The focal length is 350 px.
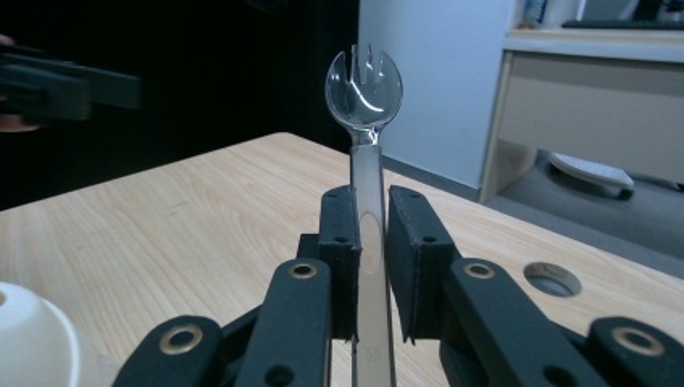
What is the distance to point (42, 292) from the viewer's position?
328mm

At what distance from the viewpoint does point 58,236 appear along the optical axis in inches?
16.08

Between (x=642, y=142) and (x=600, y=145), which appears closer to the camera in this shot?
(x=642, y=142)

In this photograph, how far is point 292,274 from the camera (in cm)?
6.7

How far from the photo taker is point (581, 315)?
0.959 ft

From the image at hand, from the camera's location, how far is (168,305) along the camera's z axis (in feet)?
1.017

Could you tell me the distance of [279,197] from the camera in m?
0.480

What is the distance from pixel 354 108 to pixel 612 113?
4.502 ft

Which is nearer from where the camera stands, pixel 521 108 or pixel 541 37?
pixel 541 37

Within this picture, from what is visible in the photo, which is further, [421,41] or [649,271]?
[421,41]

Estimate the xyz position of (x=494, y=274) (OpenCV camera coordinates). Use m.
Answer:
(0.029, 0.016, 0.067)

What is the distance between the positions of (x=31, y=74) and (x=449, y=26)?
59.64 inches

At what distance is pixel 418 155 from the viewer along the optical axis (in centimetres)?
176.1

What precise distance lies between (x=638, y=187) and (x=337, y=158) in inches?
71.76

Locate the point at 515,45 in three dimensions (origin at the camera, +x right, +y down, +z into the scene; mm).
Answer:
(636, -539, 1274)

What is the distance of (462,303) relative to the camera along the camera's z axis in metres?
0.062

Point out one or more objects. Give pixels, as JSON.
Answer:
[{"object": "clear plastic spork", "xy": [365, 89]}]

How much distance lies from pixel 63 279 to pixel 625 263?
558 mm
